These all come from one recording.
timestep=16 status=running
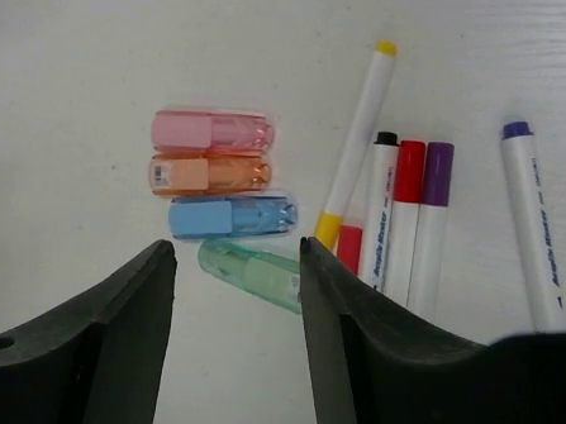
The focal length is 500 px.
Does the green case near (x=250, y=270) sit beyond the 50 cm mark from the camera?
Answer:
no
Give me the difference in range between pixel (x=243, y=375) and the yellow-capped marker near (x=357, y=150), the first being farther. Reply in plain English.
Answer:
4.1 cm more distance.
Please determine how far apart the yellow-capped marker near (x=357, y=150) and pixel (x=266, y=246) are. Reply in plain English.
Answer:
About 7.8 cm, straight-line.
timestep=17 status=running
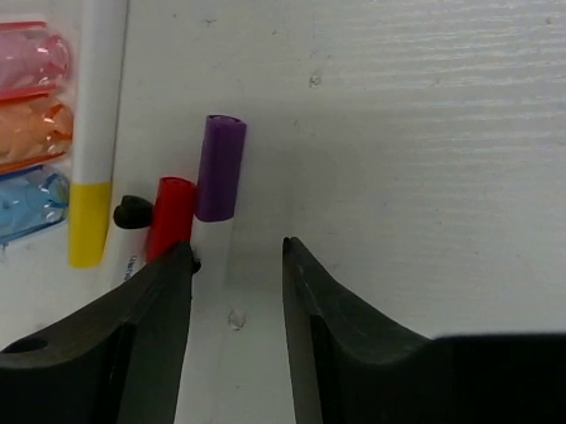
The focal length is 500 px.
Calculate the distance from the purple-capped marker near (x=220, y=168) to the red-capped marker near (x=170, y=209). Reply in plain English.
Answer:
2.2 cm
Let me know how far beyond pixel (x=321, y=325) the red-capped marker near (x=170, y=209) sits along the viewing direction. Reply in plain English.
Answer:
About 6.9 cm.
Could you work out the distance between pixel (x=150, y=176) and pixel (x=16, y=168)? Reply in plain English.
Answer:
It's about 4.5 cm.
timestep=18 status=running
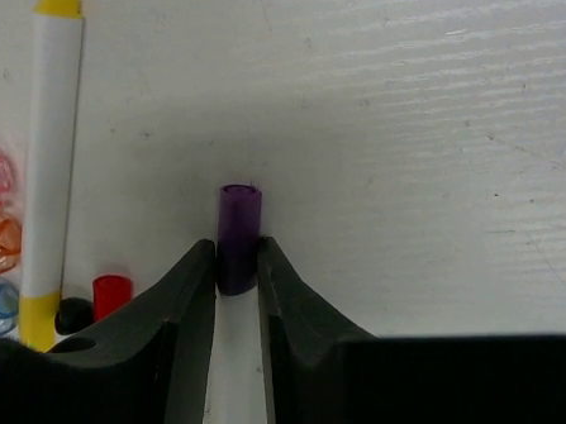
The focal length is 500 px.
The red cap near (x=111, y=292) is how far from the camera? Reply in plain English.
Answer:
Approximately 15.5 cm.
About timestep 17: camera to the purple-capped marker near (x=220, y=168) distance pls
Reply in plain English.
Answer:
The purple-capped marker near (x=220, y=168) sits about 14.5 cm away.
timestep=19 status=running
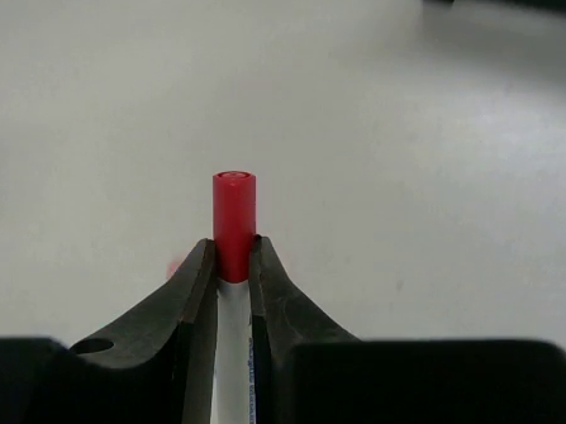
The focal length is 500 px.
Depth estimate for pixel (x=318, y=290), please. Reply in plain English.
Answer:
About 32.4 cm from the camera.
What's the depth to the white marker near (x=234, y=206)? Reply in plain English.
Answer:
I'd estimate 13.8 cm.
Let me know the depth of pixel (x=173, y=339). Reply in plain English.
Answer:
Looks like 7.7 cm.
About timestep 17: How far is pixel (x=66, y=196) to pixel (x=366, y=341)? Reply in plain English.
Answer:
My estimate is 12.1 cm.
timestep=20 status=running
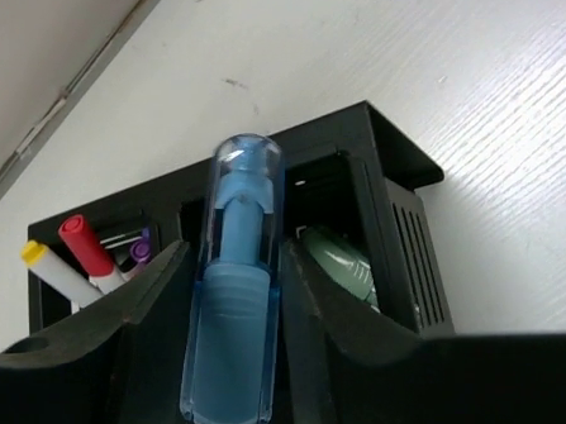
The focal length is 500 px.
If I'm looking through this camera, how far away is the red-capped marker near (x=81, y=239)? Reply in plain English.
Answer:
Somewhere near 21.6 cm.
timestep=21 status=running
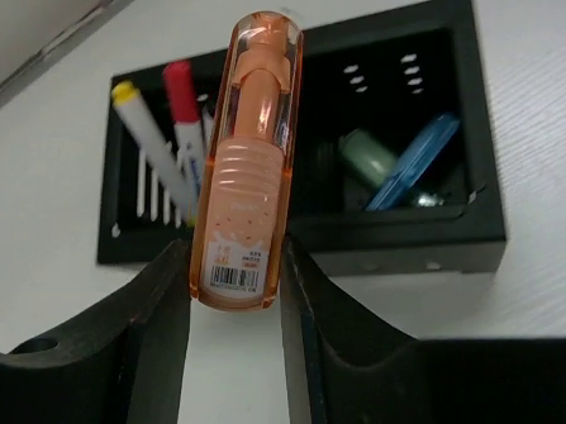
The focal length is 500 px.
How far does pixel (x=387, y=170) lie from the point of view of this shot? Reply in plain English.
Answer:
The depth is 30.0 cm.
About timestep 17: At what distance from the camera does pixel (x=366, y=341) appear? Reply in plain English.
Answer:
It's roughly 7.7 cm from the lens.
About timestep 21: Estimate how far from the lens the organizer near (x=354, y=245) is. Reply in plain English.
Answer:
The organizer near (x=354, y=245) sits about 20.2 cm away.
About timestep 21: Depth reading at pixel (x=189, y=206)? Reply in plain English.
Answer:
I'd estimate 30.0 cm.
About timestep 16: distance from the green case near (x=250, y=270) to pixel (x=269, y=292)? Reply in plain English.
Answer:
About 1.8 cm apart.
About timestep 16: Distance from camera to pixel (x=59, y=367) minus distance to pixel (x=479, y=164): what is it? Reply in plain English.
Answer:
That's about -17.3 cm.
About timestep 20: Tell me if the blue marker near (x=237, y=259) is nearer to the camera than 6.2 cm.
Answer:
no
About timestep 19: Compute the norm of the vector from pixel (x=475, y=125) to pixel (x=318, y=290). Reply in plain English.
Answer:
Straight line: 13.8 cm.
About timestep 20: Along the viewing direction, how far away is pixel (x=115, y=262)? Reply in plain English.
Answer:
Roughly 22.9 cm from the viewpoint.
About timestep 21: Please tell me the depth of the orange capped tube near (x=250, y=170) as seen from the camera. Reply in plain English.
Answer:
It's about 13.8 cm away.
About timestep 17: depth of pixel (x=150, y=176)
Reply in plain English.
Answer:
Around 15.6 cm.
